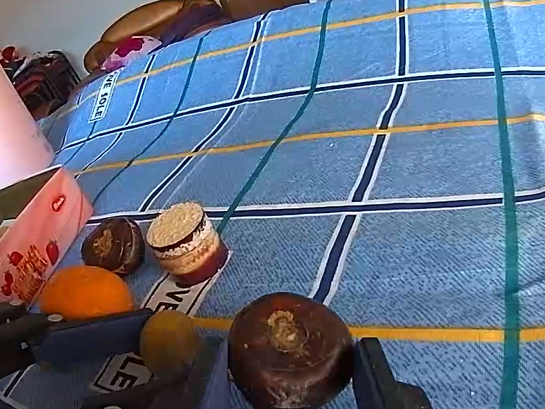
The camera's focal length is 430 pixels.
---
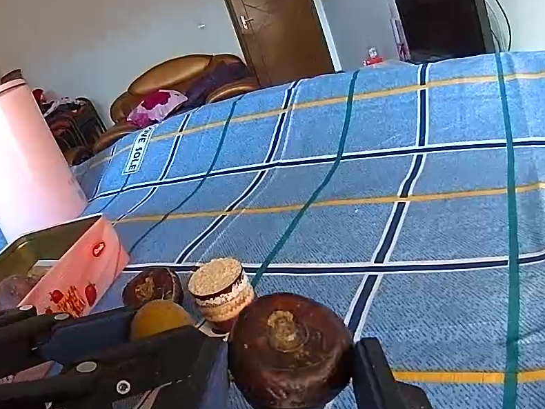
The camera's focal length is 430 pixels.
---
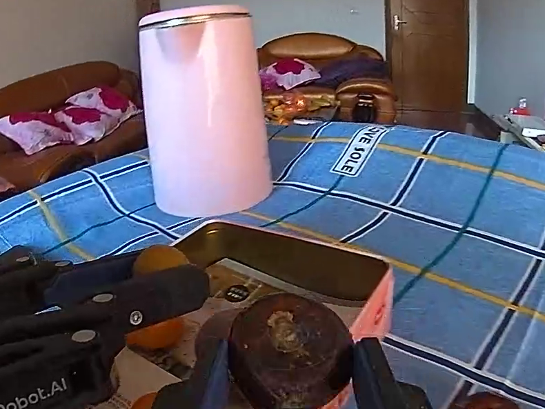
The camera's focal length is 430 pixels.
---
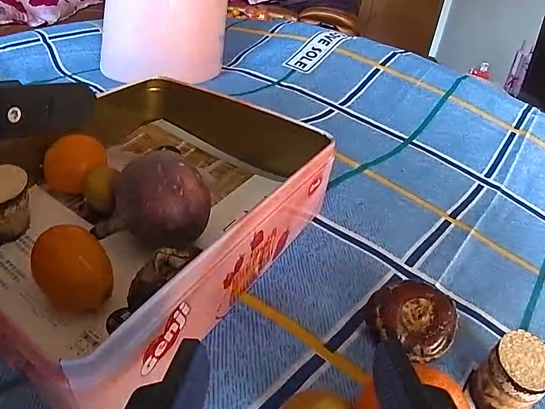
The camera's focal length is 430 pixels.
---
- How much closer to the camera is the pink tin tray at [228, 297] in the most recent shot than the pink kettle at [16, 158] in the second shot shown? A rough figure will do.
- 276 mm
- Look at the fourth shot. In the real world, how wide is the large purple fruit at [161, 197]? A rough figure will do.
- Around 49 mm
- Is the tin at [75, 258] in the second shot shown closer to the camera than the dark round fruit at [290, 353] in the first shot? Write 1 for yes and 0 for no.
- 0
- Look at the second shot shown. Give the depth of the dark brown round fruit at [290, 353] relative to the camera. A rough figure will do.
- Around 112 mm
